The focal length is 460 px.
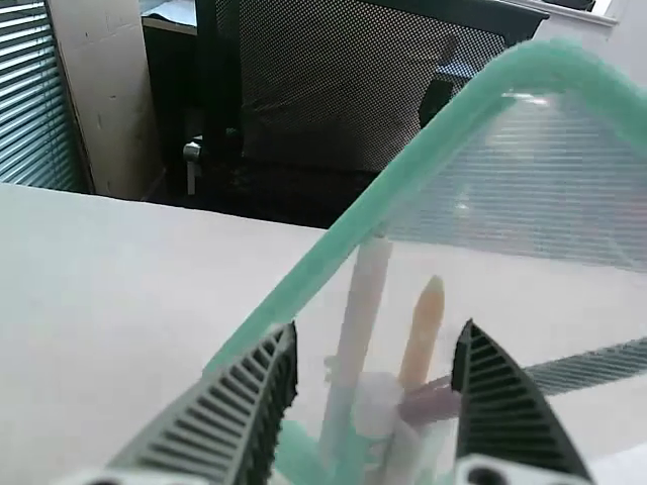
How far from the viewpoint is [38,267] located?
37.0 cm

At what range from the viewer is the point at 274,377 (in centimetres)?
10.8

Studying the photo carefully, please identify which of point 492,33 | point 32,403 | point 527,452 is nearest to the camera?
point 527,452

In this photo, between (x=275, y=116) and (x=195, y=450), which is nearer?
(x=195, y=450)

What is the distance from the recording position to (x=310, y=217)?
74.4 centimetres

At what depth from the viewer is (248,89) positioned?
66.8 cm

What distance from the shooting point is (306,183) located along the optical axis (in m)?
0.738

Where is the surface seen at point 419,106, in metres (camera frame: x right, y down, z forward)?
(0.137, -0.195, 0.655)

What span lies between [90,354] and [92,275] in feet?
0.294

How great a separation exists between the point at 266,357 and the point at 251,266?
0.301 metres

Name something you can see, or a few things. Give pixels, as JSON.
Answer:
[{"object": "white pen", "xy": [366, 293]}, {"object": "pale orange pen", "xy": [426, 315]}]

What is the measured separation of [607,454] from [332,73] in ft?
1.741

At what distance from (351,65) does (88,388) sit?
508mm

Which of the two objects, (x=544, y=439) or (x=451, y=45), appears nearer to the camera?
(x=544, y=439)

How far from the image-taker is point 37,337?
307 millimetres

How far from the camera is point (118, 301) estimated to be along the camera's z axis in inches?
13.69

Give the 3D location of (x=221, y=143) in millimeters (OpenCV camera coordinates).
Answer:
(-157, -153, 708)

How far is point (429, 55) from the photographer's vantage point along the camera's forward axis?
60.2 centimetres
